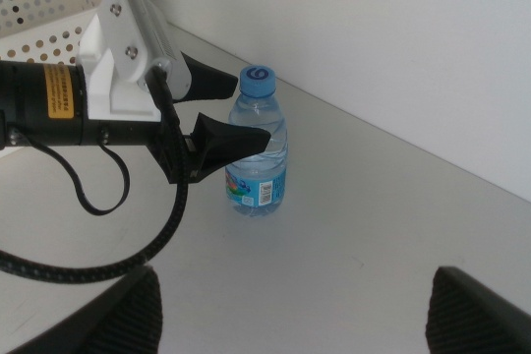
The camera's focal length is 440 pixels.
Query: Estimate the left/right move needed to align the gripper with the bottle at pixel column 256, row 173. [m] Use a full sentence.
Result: The arm's lateral step to align the jaws with the bottle at pixel column 256, row 173 is 0.024 m to the left.
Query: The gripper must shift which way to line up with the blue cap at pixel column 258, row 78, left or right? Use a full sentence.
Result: To center on the blue cap at pixel column 258, row 78, the arm must translate left.
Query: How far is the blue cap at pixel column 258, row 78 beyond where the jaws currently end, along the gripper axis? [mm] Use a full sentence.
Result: The approach depth from the fingertips to the blue cap at pixel column 258, row 78 is about 299 mm.
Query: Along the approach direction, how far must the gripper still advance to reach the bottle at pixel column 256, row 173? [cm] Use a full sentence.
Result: Measured along the approach axis, the fingertips are short of the bottle at pixel column 256, row 173 by 31.4 cm.
